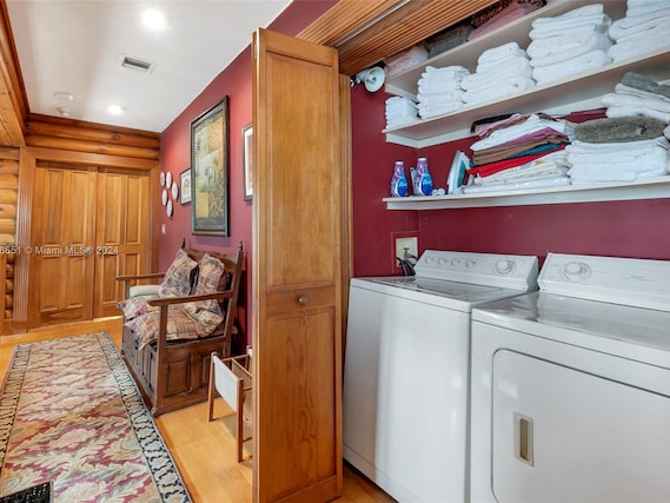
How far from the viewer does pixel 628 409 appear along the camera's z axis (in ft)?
2.68

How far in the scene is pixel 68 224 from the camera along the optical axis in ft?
14.5

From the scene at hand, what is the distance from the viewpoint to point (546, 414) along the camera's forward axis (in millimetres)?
963

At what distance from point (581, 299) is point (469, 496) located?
825 millimetres

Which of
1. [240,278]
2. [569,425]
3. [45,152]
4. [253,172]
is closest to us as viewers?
[569,425]

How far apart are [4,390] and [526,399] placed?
340 cm

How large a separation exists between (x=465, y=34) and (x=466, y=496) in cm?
189

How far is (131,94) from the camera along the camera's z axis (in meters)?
3.41

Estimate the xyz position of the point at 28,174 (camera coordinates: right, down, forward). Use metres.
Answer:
(-3.46, -0.87, 4.08)

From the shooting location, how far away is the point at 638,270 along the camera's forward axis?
1.24 meters

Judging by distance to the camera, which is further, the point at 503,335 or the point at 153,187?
the point at 153,187

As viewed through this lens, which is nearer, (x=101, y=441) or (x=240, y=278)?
(x=101, y=441)

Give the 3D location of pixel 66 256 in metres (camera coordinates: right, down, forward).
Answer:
(-3.29, 0.06, 4.41)

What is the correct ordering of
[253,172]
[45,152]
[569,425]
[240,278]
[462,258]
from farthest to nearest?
[45,152] → [240,278] → [462,258] → [253,172] → [569,425]

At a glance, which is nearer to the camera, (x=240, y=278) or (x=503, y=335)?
(x=503, y=335)

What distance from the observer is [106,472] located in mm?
1716

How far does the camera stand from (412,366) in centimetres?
138

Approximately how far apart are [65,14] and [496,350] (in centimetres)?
299

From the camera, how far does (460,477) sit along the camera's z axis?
120 cm

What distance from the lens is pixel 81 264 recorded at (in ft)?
14.8

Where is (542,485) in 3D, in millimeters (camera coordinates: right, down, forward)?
(585, 660, 973)

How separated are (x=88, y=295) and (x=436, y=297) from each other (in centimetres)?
479

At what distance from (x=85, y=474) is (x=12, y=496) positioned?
1106mm
